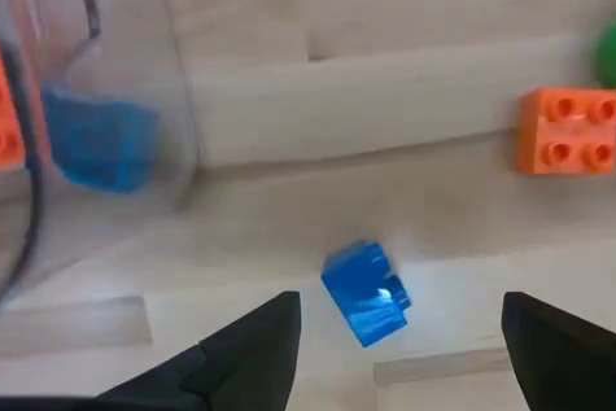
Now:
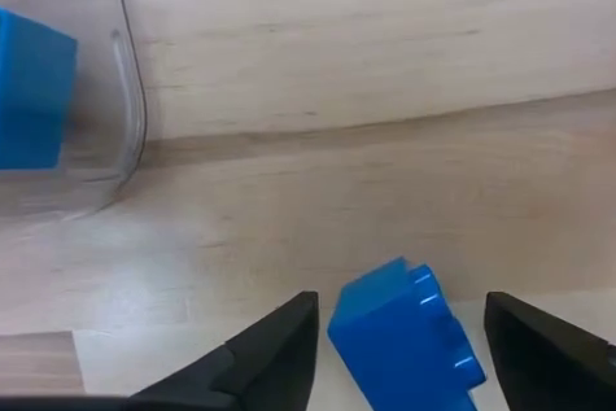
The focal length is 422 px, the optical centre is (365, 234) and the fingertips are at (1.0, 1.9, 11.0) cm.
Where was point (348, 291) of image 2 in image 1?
[330, 258]
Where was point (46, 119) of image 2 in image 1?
[146, 164]
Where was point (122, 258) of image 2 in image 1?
[182, 245]
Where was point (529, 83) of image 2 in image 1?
[438, 129]
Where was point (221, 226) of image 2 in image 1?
[247, 222]
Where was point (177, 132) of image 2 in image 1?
[217, 163]
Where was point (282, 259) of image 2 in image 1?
[286, 242]
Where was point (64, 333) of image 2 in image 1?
[138, 299]
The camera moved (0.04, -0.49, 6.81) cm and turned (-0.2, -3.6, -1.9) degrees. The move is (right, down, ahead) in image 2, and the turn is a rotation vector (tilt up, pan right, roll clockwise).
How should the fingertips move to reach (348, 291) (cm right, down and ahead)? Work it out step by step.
Same point in image 1: (330, 258)
Lens distortion: small
Corrected for the turn = (330, 258) rotated by (0.2, 3.6, 1.9) degrees = (356, 256)
Shift in y = 256 - 291 = -35 px
Pixels from centre = 256 - 234 = 22 px
Depth = (focal length * move down - pixels from centre * move ahead) / shift = (422 * (-0.49) - 22 * 6.81) / (-35) = (-206.78 - 149.82) / (-35) = -356.6 / (-35) = 10.2 cm
Right of the camera = (x - centre x) * depth / focal length = (348 - 365) * 10.2 / 422 = -0.4 cm
Down from the camera = (y - centre y) * depth / focal length = (291 - 234) * 10.2 / 422 = 1.4 cm
From the fingertips = (right, down, depth) - fingertips = (-0.4, 1.4, 10.2) - (1.0, 1.9, 11.0) = (-1.4, -0.5, -0.8) cm
Between the fingers? yes
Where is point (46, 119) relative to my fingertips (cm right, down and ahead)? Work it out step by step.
Same point in image 1: (146, 164)
Lens distortion: small
Corrected for the turn = (146, 164) rotated by (0.2, 3.6, 1.9) degrees = (181, 158)
Shift in x = 181 - 46 = 135 px
Pixels from centre = 181 - 365 = -184 px
Depth = (focal length * move right - pixels from centre * move ahead) / shift = (422 * 0.04 - (-184) * 6.81) / 135 = (16.88 - (-1253.04)) / 135 = 1269.92 / 135 = 9.4 cm
Right of the camera = (x - centre x) * depth / focal length = (46 - 365) * 9.4 / 422 = -7.1 cm
Down from the camera = (y - centre y) * depth / focal length = (119 - 234) * 9.4 / 422 = -2.6 cm
From the fingertips = (right, down, depth) - fingertips = (-7.1, -2.6, 9.4) - (1.0, 1.9, 11.0) = (-8.1, -4.5, -1.6) cm
Between the fingers? no
